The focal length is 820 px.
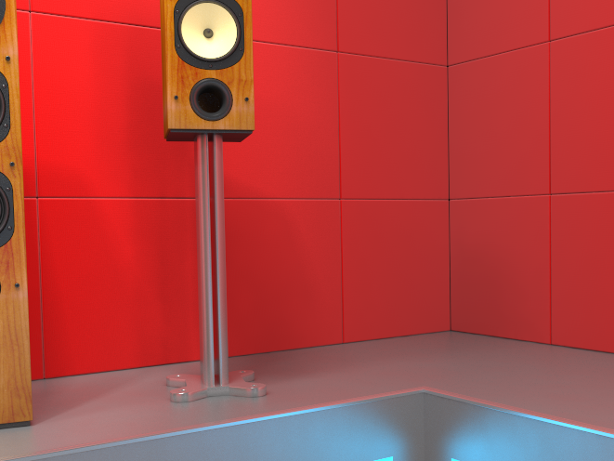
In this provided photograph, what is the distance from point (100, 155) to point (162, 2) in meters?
0.54

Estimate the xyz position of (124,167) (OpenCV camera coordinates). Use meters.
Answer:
(-0.53, -0.18, 2.44)

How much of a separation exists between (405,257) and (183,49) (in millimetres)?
1317

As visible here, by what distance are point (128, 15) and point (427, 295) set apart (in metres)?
1.42

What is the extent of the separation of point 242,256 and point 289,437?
925 mm

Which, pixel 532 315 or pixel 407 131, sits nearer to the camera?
pixel 532 315

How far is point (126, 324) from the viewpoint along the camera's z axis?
2.44m

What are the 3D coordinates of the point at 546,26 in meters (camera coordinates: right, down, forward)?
(0.79, -0.67, 2.69)

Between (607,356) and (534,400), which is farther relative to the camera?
(607,356)

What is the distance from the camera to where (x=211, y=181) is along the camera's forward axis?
2.10 metres

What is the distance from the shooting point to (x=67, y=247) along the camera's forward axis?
2.35m

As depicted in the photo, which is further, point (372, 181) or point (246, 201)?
point (372, 181)

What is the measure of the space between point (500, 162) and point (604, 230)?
0.51m

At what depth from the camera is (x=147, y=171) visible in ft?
8.13

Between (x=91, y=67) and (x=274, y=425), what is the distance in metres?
1.20

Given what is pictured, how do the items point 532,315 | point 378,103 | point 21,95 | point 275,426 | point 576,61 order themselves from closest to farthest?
point 275,426 < point 21,95 < point 576,61 < point 532,315 < point 378,103

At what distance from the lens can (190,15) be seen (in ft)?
6.50

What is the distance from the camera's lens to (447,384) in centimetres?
208

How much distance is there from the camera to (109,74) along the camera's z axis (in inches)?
95.3

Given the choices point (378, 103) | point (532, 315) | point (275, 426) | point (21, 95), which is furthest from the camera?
point (378, 103)

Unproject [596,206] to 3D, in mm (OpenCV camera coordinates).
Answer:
(904, -75, 2522)

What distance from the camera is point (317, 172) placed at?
9.16ft

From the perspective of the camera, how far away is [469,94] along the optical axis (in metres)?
3.00
